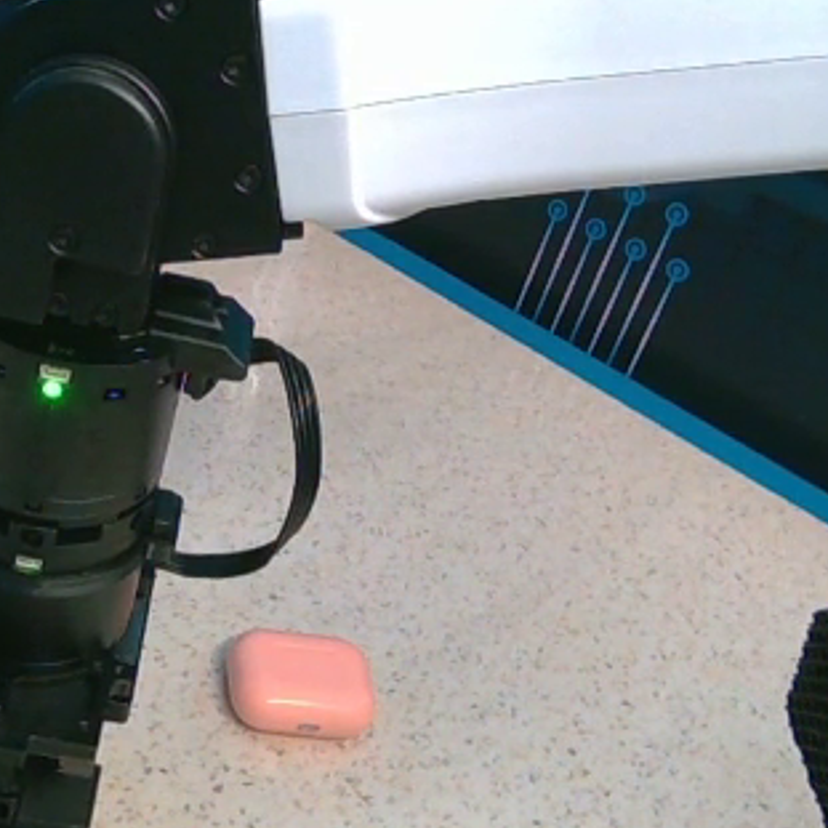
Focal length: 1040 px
Length of the pink case? Answer in centimeters. A rough figure will do.
about 6 centimeters
What's the camera's distance to the pink case? Answer in centimeters. A rough figure will do.
about 41 centimeters
Measured side to side, is the pink case larger than 8.8 centimeters? True or false?
false
